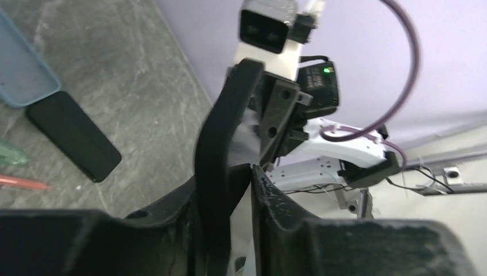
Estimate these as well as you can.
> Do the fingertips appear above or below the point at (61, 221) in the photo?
above
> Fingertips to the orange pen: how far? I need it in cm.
32.1 cm
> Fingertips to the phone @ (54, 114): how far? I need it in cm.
35.5 cm
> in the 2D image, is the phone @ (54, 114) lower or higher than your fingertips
higher
